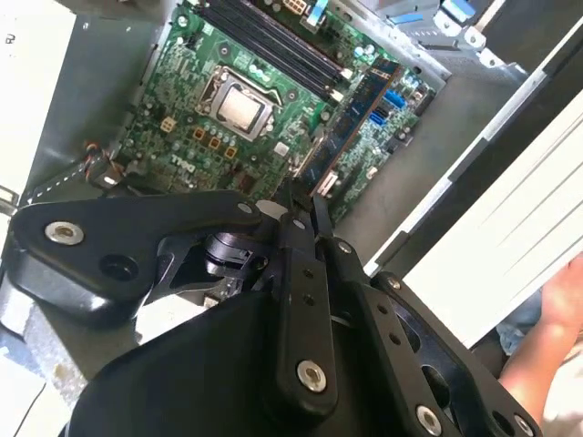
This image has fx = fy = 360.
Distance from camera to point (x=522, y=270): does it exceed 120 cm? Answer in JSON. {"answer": false}
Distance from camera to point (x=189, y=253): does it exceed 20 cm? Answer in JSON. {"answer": false}
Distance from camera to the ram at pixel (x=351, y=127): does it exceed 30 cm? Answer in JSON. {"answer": false}
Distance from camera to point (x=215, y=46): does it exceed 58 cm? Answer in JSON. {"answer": false}
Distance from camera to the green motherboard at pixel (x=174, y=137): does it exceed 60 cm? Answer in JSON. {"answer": false}
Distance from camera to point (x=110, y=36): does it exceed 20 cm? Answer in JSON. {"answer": true}
